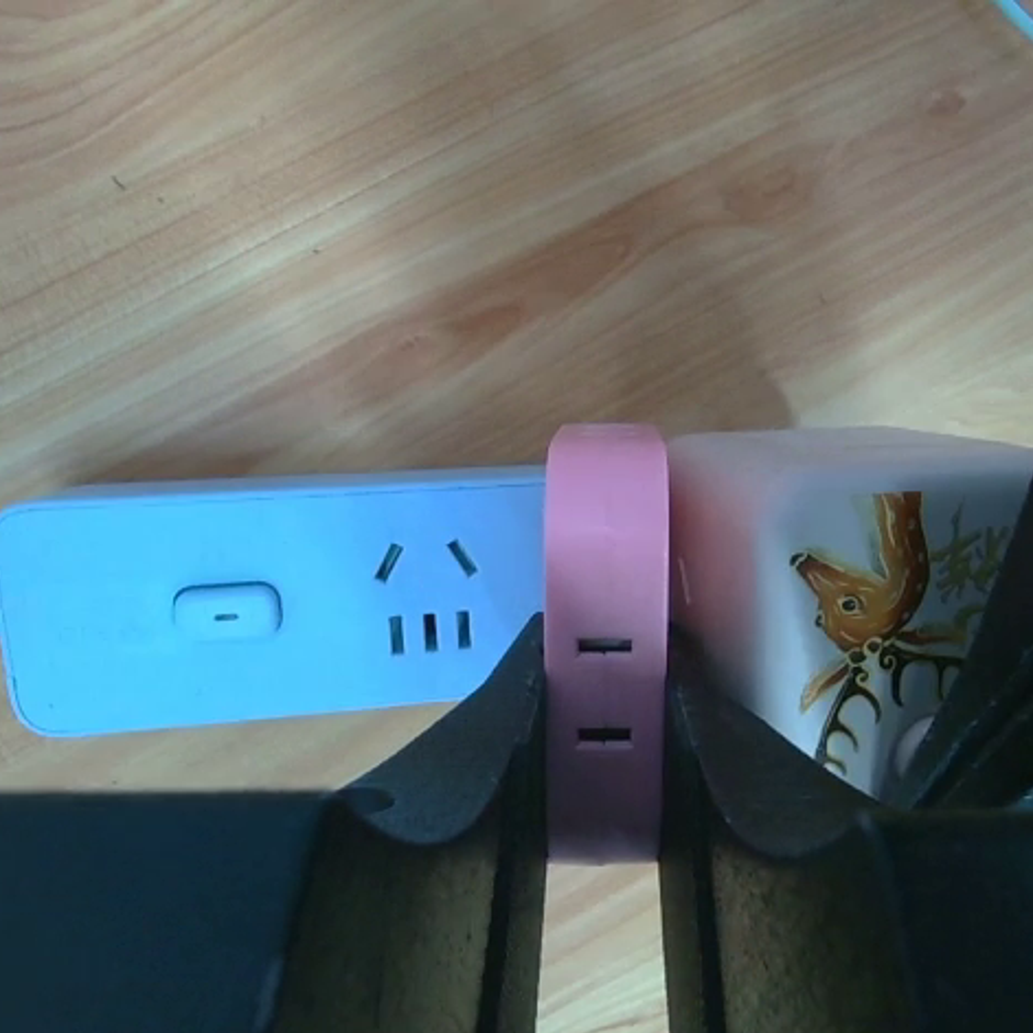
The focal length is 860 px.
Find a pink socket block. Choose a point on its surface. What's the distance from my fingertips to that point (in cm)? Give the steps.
Where the fingertips would meet: at (606, 650), depth ≈ 14.9 cm
Pink socket block: at (606, 470), depth ≈ 11.4 cm
Ahead = object depth - fingertip depth = 11.4 - 14.9 = -3.5 cm
Right of the fingertips ≈ 0.0 cm
Down from the fingertips ≈ -2.9 cm
Distance = √(ahead² + right² + down²) = √((-3.5)² + 0.0² + (-2.9)²) = 4.5 cm
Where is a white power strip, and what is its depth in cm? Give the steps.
Pixel: (172, 604)
Opposite edges: (216, 480), (231, 719)
Size in pixels = √((231 - 216)² + (719 - 480)²) = 239 px
Physical size ≈ 4.4 cm
Distance from the camera = focal length × physical size / size in pixels = 860 × 4.4 / 239 = 15.8 cm
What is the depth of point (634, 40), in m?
0.177
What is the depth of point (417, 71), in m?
0.168
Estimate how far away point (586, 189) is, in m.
0.181
